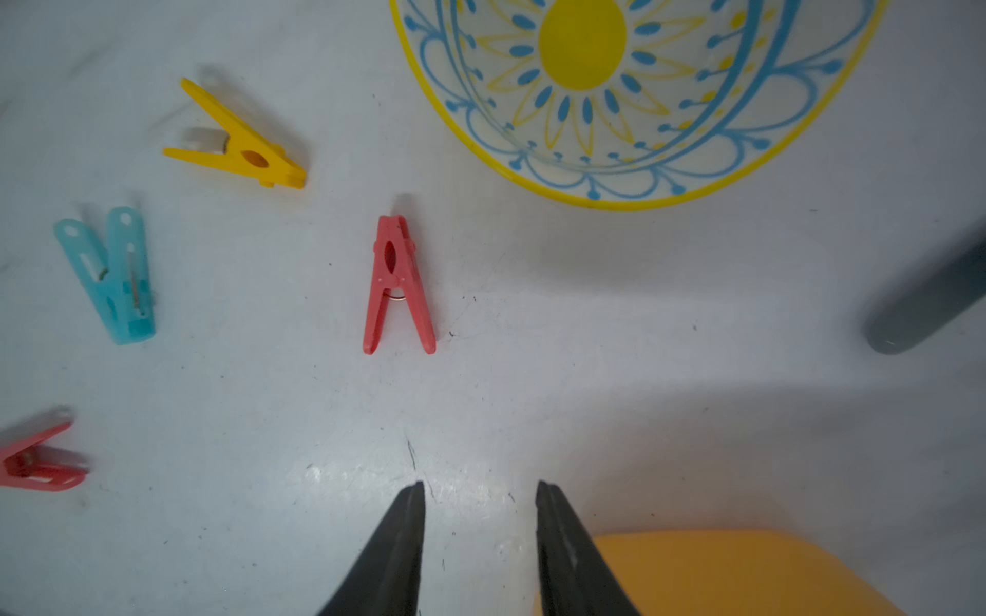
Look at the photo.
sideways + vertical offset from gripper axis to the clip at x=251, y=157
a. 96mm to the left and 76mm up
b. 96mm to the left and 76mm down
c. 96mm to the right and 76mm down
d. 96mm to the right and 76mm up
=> a
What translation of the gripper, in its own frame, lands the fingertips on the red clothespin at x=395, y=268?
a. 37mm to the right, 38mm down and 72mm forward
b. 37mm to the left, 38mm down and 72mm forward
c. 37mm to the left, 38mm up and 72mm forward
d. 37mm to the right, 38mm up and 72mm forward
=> c
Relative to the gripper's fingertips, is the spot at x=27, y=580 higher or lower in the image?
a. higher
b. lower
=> b
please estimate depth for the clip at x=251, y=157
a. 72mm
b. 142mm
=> b
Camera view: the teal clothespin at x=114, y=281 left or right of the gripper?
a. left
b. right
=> a
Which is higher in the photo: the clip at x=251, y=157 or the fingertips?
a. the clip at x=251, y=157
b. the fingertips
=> a
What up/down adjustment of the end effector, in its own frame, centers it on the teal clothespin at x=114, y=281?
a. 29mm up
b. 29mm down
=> a
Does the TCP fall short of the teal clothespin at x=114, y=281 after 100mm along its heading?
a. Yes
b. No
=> b
